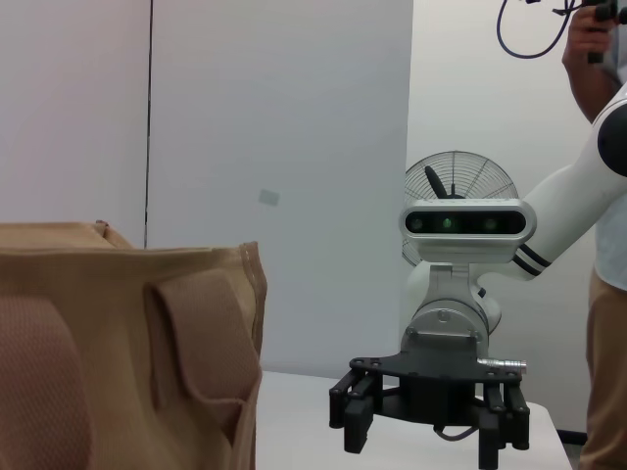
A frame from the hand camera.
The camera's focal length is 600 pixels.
- What's the distance to point (560,394) from the camera position?
- 2108 mm or so.
- depth from camera for point (392,15)
- I'd estimate 894 mm.
- Compute the depth of point (551,117) in camera coordinates.
- Approximately 2035 mm.
- Find the distance between point (392,15) and point (294,230).
- Close to 358 mm.
- I want to know how far point (392,23) is from the camera.
- It's roughly 895 mm from the lens.
- How far is point (40,153) from me, looking through this camera?
- 736 mm, roughly.
